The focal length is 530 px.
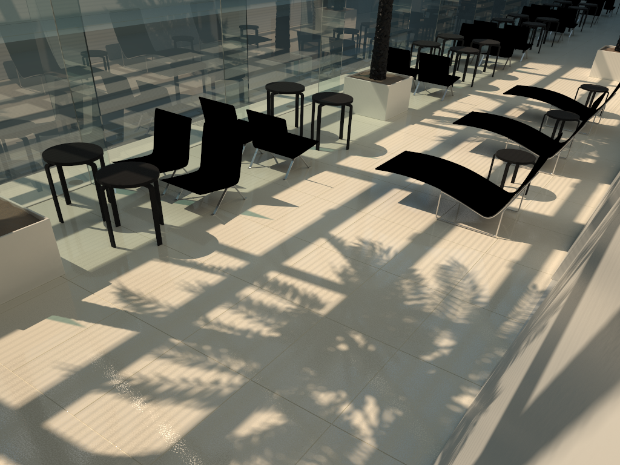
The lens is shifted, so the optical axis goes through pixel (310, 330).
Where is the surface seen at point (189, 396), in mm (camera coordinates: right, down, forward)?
(-975, 537, 4284)

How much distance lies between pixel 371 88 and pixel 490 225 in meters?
4.71

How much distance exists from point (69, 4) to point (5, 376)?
14.2 feet

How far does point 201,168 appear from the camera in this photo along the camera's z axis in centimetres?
727

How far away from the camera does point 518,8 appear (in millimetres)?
17898

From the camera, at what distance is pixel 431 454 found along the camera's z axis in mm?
3927

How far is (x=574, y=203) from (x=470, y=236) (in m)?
2.10

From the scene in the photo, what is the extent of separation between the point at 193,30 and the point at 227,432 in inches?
259

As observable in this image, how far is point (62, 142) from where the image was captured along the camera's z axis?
22.4 ft

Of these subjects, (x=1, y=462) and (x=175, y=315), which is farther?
(x=175, y=315)

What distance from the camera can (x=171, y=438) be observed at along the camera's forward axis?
155 inches

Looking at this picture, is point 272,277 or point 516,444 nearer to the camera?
point 516,444

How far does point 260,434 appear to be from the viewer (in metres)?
4.01

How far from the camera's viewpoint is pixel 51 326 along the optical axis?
16.1 ft

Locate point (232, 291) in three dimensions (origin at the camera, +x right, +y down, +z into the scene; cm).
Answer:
(-81, -41, 549)

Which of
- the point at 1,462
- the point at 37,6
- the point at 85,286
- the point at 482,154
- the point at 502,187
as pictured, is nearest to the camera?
the point at 1,462

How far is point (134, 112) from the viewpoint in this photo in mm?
7557

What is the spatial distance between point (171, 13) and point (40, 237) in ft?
13.9

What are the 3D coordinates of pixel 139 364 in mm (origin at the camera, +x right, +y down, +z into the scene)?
(-1472, 289, 4560)

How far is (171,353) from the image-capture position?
4.69m

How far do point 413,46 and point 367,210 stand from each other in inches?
354

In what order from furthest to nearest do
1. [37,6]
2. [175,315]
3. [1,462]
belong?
[37,6] > [175,315] > [1,462]
